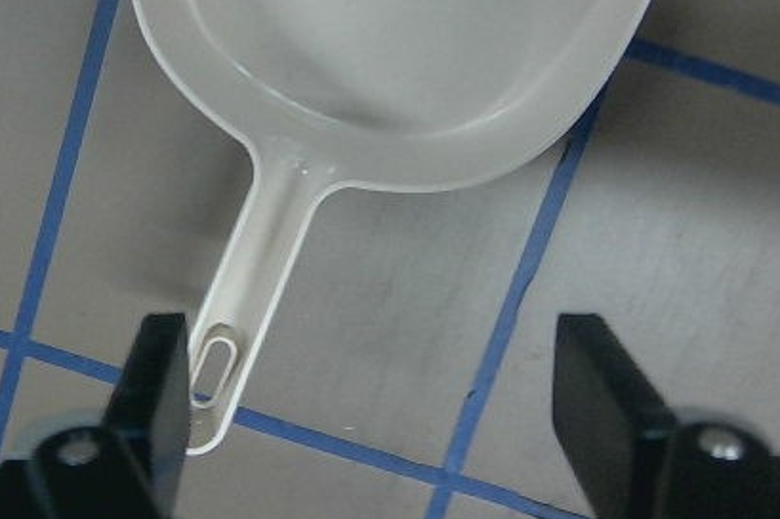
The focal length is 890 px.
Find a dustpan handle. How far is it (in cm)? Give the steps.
Position in the image: (288, 187)
Opposite edges: (193, 452), (298, 151)
Apparent size = sqrt((298 - 193)^2 + (452 - 151)^2) = 319 px
Physical size: about 13.3 cm
Depth = focal length * physical size / apparent size = 890 * 13.3 / 319 = 37.1 cm
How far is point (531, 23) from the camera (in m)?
0.413
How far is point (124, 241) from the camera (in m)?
0.460
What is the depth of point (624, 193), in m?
0.437
